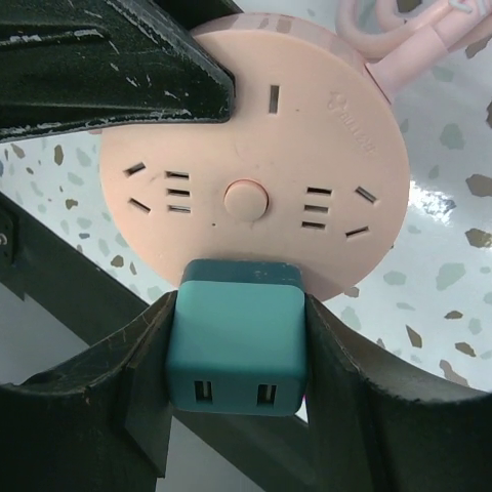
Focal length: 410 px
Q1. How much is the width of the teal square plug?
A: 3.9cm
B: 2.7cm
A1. A: 3.9cm

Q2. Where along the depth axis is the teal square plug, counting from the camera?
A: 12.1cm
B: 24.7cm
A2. A: 12.1cm

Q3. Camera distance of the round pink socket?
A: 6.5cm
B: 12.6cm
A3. B: 12.6cm

